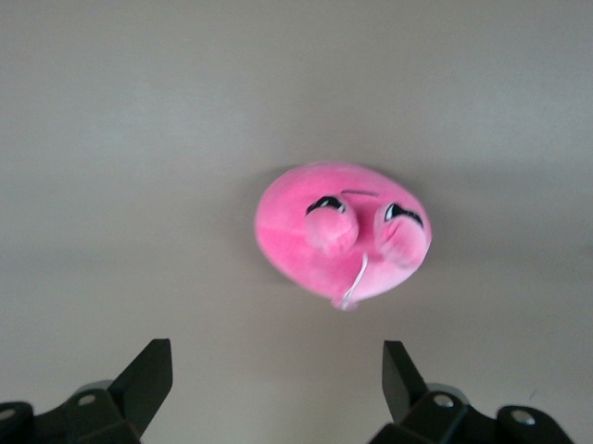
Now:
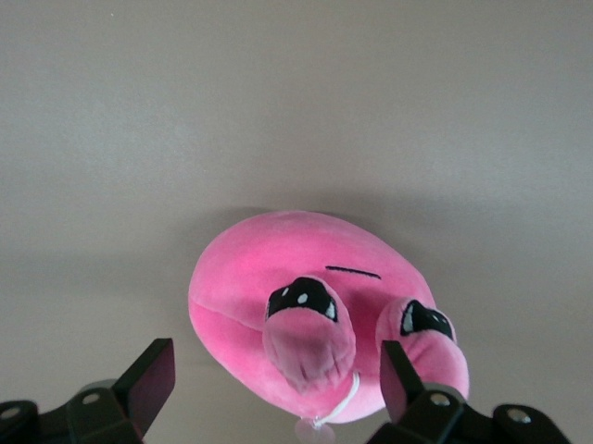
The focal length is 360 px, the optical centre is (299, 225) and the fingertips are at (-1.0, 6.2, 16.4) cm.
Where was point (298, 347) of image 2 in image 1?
[321, 227]
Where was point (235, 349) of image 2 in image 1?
[288, 250]
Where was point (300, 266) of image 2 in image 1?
[325, 192]
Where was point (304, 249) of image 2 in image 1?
[326, 182]
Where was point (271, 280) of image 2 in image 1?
[307, 202]
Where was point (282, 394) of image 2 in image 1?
[321, 279]
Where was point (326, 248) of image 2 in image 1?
[341, 180]
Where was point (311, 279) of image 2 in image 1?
[331, 196]
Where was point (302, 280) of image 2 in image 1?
[325, 197]
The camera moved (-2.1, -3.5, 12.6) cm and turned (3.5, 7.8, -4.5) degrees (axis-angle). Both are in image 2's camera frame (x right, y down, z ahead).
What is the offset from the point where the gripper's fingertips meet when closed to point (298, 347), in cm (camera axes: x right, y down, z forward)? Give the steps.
Same point in image 1: (321, 227)
Lens distortion: small
With the camera's turn undone = (321, 227) rotated by (-3.5, -7.8, 4.5) degrees = (271, 249)
Shift in y = 249 - 347 = -98 px
Pixels from centre = 249 - 225 = 24 px
Depth = (focal length × move down - pixels from centre × move ahead) / shift = (360 × (-3.5) - 24 × 12.6) / (-98) = (-1260 - 302.4) / (-98) = -1562.4 / (-98) = 15.9 cm
Right of the camera = (x - centre x) × depth / focal length = (298 - 299) × 15.9 / 360 = 0.0 cm
Down from the camera = (y - centre y) × depth / focal length = (347 - 225) × 15.9 / 360 = 5.4 cm
Offset = (right, down, depth) - fingertips = (0.0, 5.4, 15.9) - (-1.0, 6.2, 16.4) = (1.0, -0.8, -0.5) cm
Between the fingers? yes
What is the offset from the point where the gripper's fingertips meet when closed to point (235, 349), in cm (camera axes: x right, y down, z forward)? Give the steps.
Same point in image 1: (288, 250)
Lens distortion: small
With the camera's turn undone = (288, 250) rotated by (-3.5, -7.8, 4.5) degrees = (235, 270)
Shift in y = 270 - 349 = -79 px
Pixels from centre = 270 - 225 = 45 px
Depth = (focal length × move down - pixels from centre × move ahead) / shift = (360 × (-3.5) - 45 × 12.6) / (-79) = (-1260 - 567) / (-79) = -1827 / (-79) = 23.1 cm
Right of the camera = (x - centre x) × depth / focal length = (235 - 299) × 23.1 / 360 = -4.1 cm
Down from the camera = (y - centre y) × depth / focal length = (349 - 225) × 23.1 / 360 = 8.0 cm
Offset = (right, down, depth) - fingertips = (-4.1, 8.0, 23.1) - (-1.0, 6.2, 16.4) = (-3.1, 1.8, 6.7) cm
Between the fingers? no
